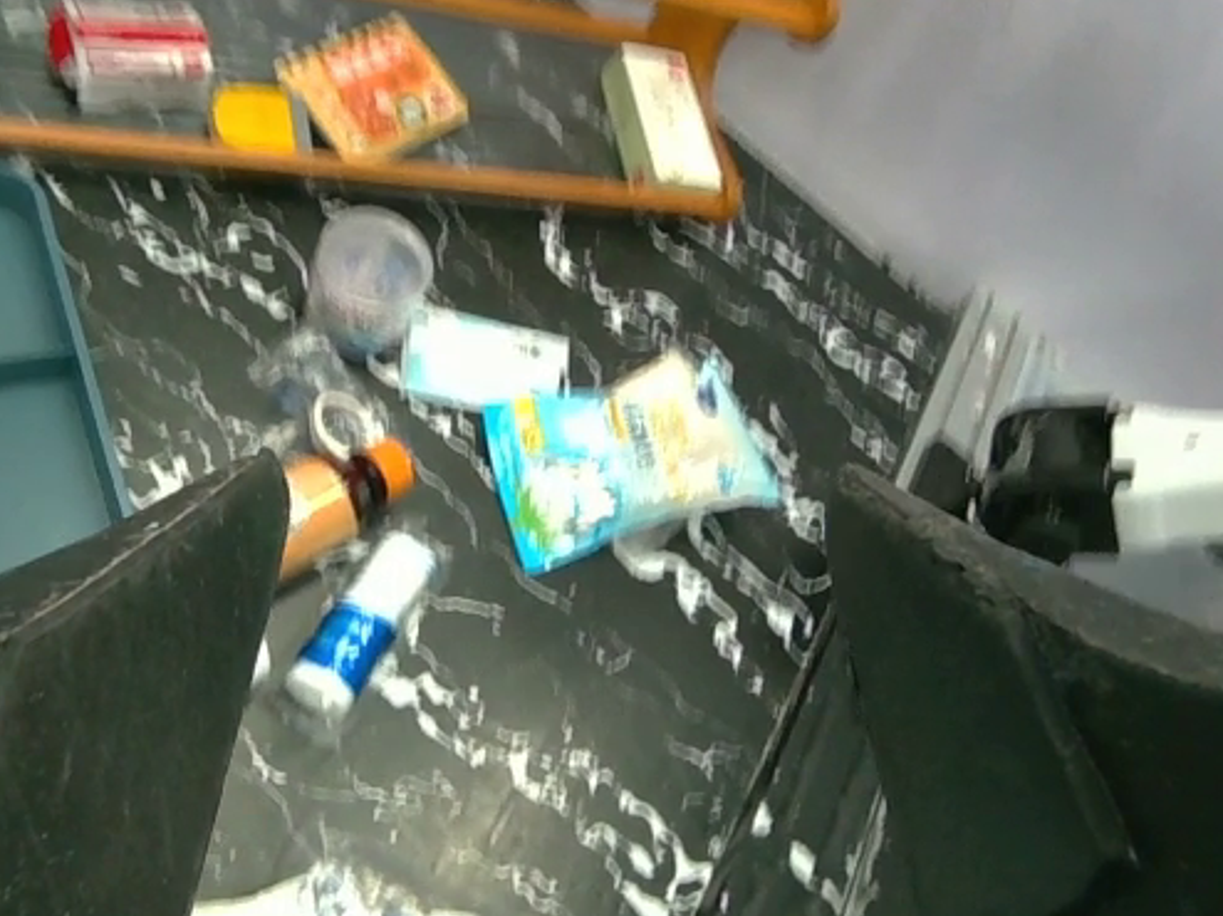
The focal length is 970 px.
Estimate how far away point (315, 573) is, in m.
0.453
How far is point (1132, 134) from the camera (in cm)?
69.9
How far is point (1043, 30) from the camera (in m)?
0.688
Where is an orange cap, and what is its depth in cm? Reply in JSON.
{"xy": [389, 456], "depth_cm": 46.0}
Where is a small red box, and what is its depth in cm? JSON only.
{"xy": [120, 50], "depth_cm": 51.0}
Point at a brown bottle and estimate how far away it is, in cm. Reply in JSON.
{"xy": [335, 496], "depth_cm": 42.8}
